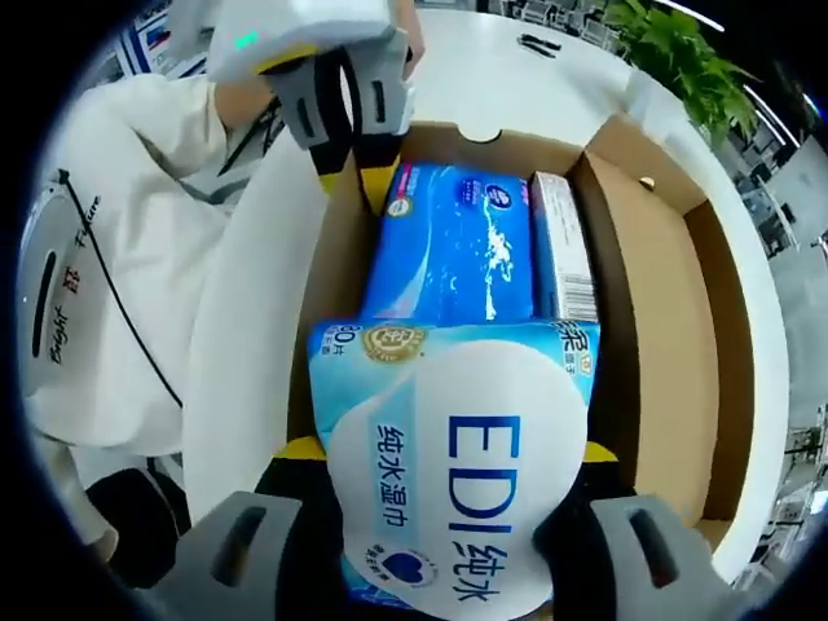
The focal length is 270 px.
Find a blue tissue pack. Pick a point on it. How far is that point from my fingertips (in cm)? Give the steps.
Where the fingertips would meet: at (458, 425), depth: about 12.8 cm
Blue tissue pack: at (453, 265), depth: about 14.5 cm
Ahead = object depth - fingertip depth = 14.5 - 12.8 = 1.7 cm
Right of the fingertips: about -0.2 cm
Down from the fingertips: about -8.2 cm
Distance = sqrt(ahead^2 + right^2 + down^2) = sqrt(1.7^2 + (-0.2)^2 + (-8.2)^2) = 8.4 cm
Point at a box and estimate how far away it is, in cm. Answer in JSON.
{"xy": [668, 342], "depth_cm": 11.4}
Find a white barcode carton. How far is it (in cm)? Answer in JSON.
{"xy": [562, 259], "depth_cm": 14.4}
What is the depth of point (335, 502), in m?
0.063
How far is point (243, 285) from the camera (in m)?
0.198
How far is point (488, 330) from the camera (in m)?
0.076
